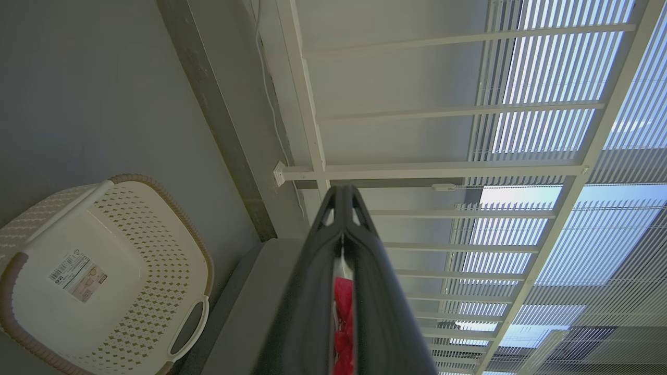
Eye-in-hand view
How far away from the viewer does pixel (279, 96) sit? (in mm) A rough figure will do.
Looking through the camera, pixel (279, 96) is about 1013 millimetres away.

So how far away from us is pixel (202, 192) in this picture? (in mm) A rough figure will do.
Along the camera's viewing axis, pixel (202, 192) is 673 millimetres out.

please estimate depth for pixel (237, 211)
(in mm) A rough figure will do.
The z-distance from the camera to pixel (237, 211) is 820 millimetres.

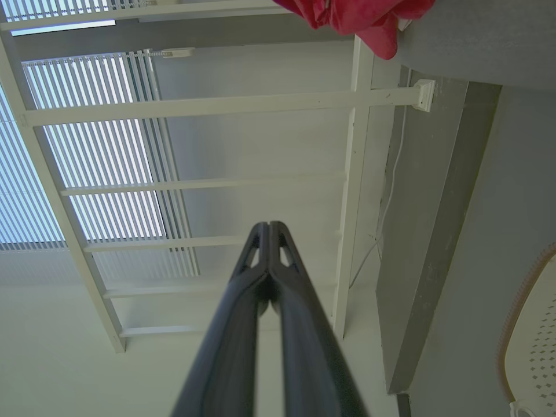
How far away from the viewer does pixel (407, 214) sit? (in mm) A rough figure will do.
Looking through the camera, pixel (407, 214) is about 754 millimetres away.

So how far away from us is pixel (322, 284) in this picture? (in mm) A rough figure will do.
Along the camera's viewing axis, pixel (322, 284) is 1084 millimetres out.

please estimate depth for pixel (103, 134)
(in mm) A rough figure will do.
The z-distance from the camera to pixel (103, 134) is 774 millimetres.

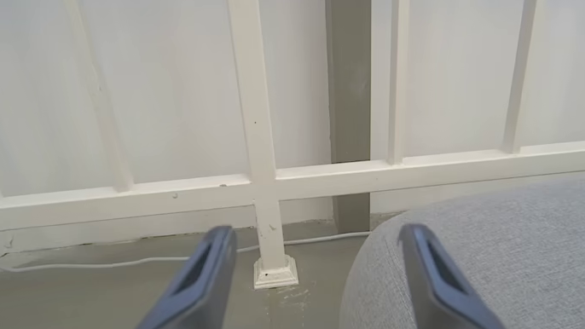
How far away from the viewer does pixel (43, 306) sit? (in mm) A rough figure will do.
Looking through the camera, pixel (43, 306) is about 675 millimetres away.

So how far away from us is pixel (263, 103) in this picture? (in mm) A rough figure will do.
Along the camera's viewing axis, pixel (263, 103) is 587 millimetres out.

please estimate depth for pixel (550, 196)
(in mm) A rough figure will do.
The z-distance from the camera to pixel (550, 196) is 327 millimetres.

